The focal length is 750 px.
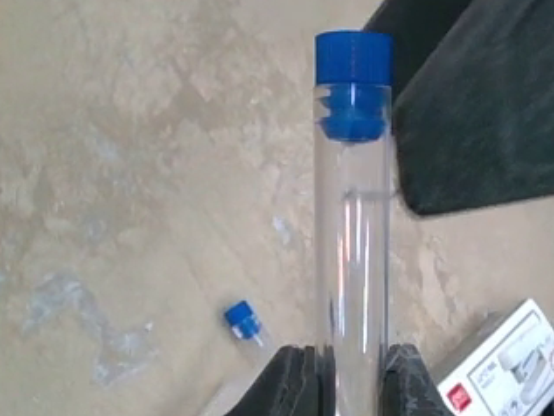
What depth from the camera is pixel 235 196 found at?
403mm

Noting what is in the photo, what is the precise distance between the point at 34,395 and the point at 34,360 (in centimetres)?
1.4

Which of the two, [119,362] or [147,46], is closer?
[119,362]

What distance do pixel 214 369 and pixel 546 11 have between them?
0.998 feet

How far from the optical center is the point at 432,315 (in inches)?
17.34

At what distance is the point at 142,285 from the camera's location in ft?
1.174

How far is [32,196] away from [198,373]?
107 mm

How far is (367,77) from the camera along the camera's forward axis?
0.119 metres

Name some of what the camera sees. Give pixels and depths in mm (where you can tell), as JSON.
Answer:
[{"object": "clear glass tube", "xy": [353, 282]}, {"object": "blue cap", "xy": [353, 72], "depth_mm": 119}]

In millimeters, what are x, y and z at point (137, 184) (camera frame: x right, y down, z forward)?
(-65, -11, 378)

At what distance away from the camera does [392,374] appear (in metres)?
0.119

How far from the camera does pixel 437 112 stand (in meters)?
0.078

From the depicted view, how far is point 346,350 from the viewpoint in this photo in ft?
0.395

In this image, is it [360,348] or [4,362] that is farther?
[4,362]

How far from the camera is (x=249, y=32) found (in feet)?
1.495

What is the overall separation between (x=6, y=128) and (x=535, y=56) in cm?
31.7

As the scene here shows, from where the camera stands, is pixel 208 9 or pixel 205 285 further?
pixel 208 9

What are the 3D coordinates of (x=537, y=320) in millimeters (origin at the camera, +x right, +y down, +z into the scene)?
(157, 68, 433)
